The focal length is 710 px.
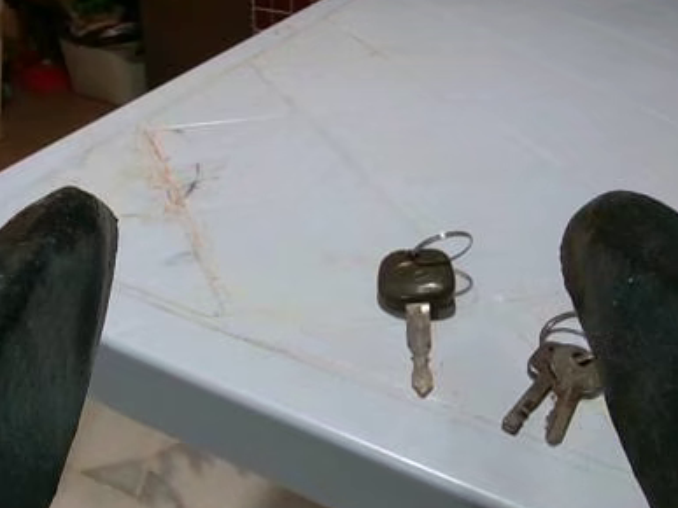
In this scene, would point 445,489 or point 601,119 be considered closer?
point 445,489

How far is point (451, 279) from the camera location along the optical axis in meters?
0.318

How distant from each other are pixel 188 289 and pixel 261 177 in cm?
11.2

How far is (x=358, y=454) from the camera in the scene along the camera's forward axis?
260 millimetres

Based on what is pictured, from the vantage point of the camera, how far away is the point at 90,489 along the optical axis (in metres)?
1.054

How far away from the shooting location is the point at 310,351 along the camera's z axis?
0.299 metres

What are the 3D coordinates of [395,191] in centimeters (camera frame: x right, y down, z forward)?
(3.1, -3.6, 40.9)

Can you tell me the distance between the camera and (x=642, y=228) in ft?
0.297

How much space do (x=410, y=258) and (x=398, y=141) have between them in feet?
0.501

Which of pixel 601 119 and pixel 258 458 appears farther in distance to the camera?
pixel 601 119

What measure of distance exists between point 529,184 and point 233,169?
17.4 centimetres

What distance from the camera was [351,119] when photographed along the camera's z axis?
491mm

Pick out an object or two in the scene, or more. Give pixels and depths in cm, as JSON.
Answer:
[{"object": "black-headed key", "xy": [416, 293], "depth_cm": 31.5}]

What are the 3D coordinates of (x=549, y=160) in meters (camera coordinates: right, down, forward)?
(0.128, -0.059, 0.446)

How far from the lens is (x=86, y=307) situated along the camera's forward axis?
0.287 feet

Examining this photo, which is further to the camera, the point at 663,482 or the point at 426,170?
the point at 426,170

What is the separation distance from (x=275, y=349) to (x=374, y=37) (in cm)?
44.9

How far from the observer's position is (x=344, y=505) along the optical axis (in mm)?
277
